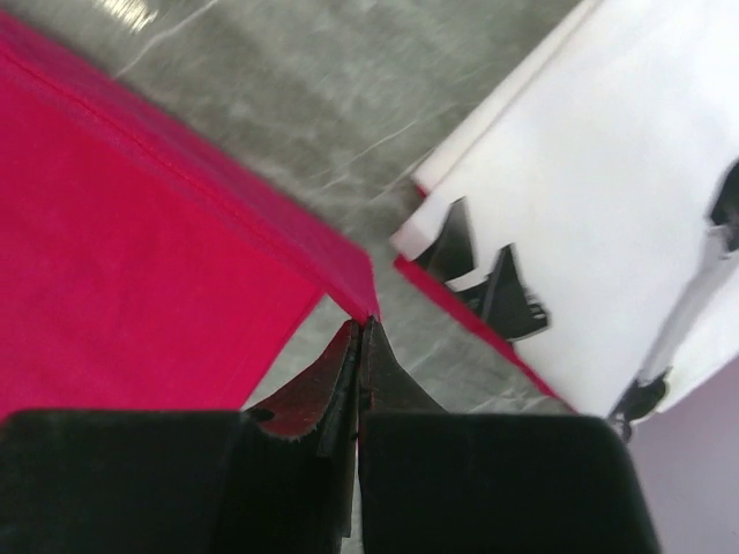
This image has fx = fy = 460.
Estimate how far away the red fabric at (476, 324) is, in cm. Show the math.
Actual size ≈ 10.7 cm
Endpoints: (396, 258), (546, 383)
Size in pixels = sqrt((546 - 396)^2 + (383 - 258)^2) = 195 px
Distance from the camera = focal length * actual size / size in pixels = 460 * 10.7 / 195 = 25.2 cm
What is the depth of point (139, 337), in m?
0.233
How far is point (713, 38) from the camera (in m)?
0.212
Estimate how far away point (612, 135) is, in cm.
21.8
